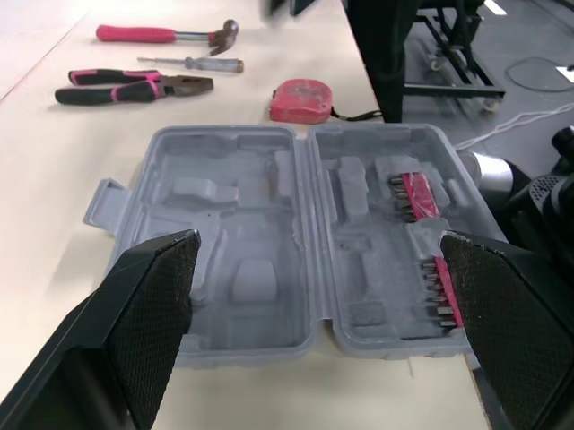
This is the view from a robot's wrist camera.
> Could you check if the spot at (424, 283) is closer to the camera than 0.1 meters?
No.
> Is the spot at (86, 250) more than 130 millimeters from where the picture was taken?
Yes.
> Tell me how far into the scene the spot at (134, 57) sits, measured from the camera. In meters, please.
0.431
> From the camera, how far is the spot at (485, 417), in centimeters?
17.1
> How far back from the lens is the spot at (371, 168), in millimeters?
287
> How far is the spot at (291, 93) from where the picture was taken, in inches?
13.9
